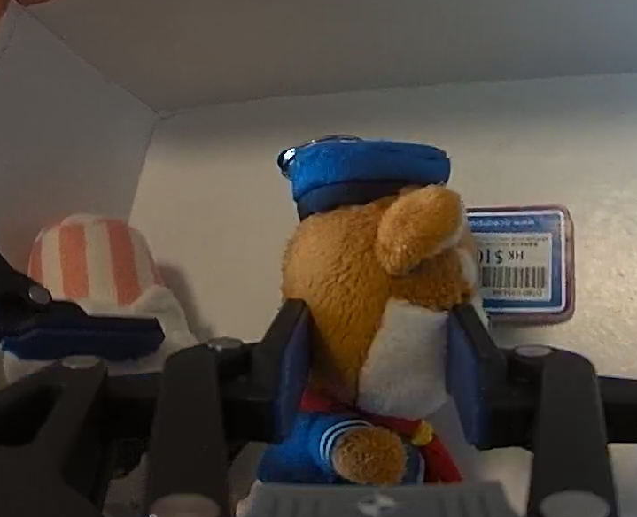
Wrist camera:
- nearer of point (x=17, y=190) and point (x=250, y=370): point (x=250, y=370)
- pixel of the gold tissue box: can't see any gold tissue box
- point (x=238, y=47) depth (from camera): 0.25m
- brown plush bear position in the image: (x=392, y=273)
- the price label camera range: 0.21m
